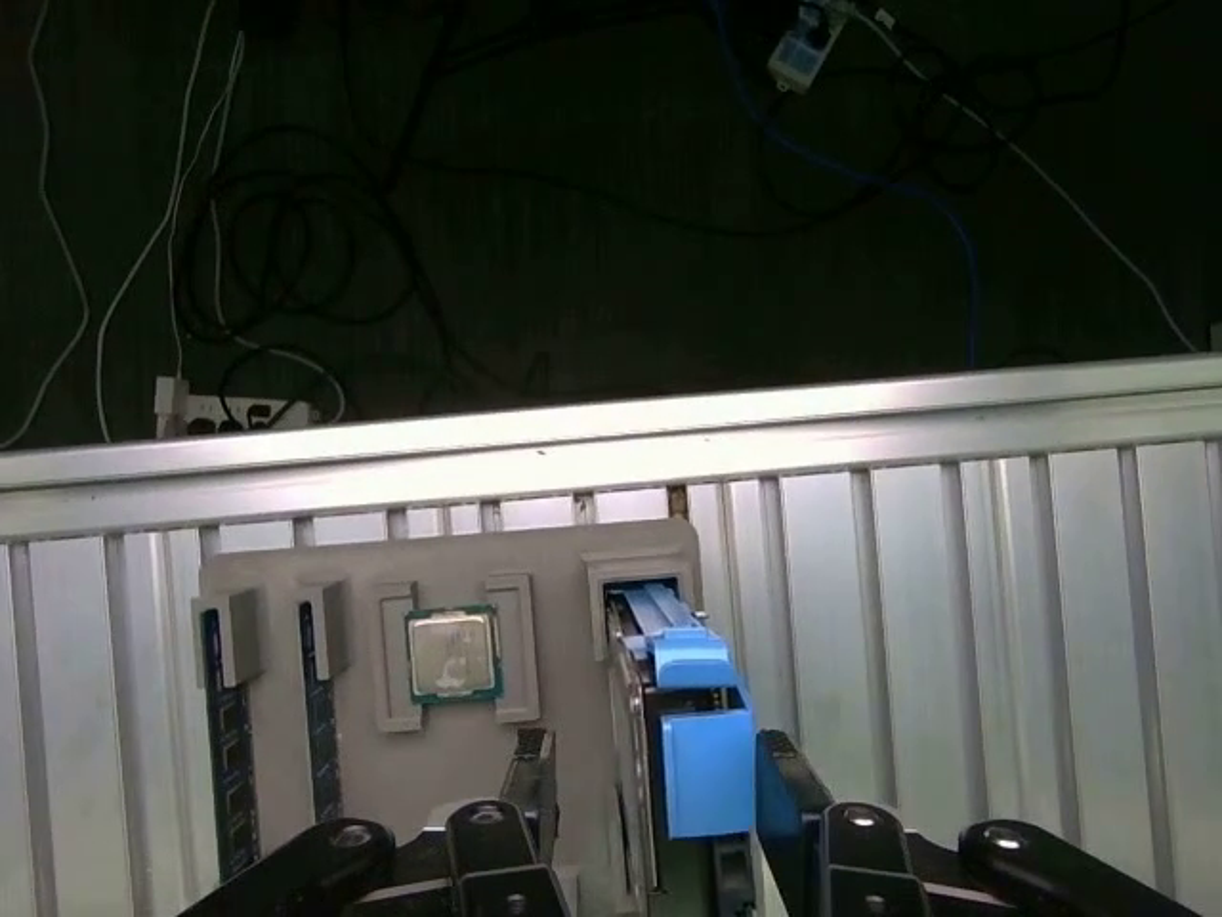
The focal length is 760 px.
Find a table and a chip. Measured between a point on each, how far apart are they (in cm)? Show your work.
Table: pixel (955, 575), depth ≈ 32.8 cm
Chip: pixel (453, 656), depth ≈ 30.0 cm
Gap in the image plane ≈ 21.5 cm
Depth gap = 32.8 - 30.0 = 2.8 cm
Total distance = √(gap in the image plane² + depth gap²) = √(21.5² + 2.8²) = 21.7 cm
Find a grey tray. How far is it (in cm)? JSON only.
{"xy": [346, 566], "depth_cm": 31.2}
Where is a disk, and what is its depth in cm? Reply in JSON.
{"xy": [697, 770], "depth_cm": 16.3}
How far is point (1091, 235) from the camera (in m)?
1.174
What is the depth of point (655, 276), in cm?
115.3
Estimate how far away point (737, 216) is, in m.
1.157
